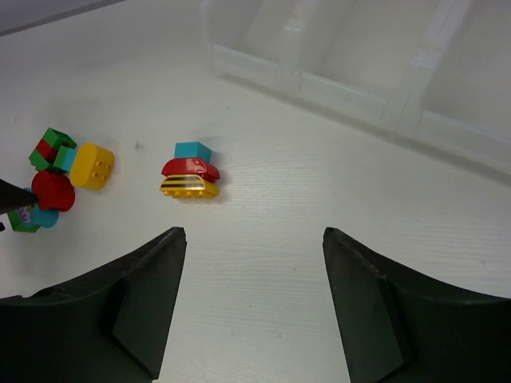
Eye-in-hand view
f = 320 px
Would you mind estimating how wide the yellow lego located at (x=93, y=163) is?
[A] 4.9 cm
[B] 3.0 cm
A
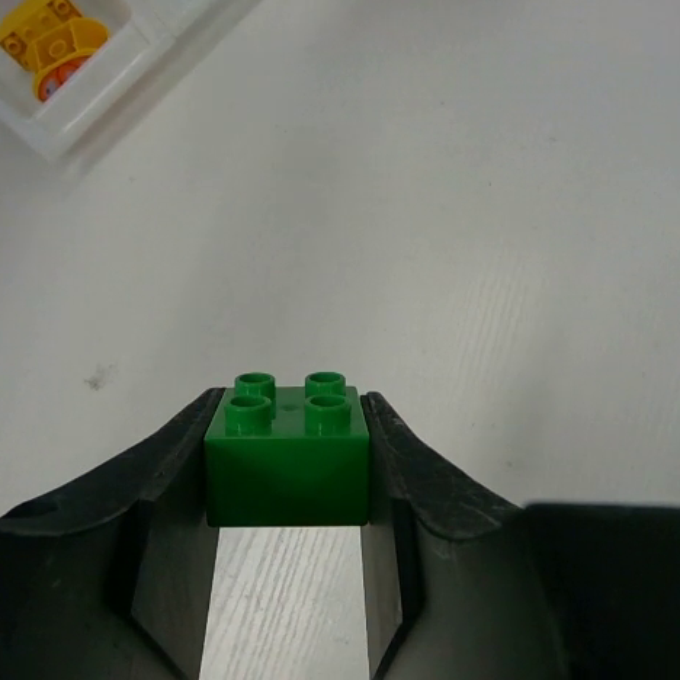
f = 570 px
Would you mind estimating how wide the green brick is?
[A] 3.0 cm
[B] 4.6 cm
A
